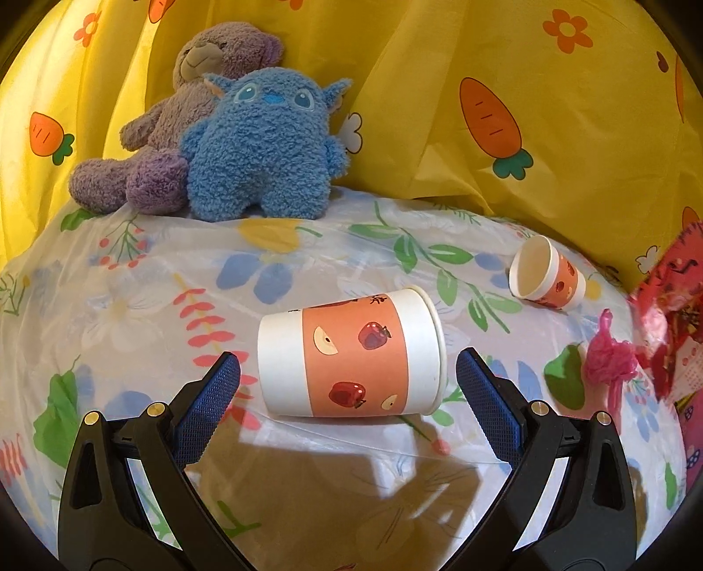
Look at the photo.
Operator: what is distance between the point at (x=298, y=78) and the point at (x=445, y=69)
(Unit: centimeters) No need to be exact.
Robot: ~17cm
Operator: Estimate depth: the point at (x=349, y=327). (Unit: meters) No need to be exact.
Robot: ~0.11m
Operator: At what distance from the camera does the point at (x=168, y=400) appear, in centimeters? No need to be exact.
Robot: ~12cm
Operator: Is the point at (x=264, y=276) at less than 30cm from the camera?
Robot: yep
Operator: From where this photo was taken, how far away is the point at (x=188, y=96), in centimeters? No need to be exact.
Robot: ~28cm
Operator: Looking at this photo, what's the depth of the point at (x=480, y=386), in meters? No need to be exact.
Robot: ~0.09m
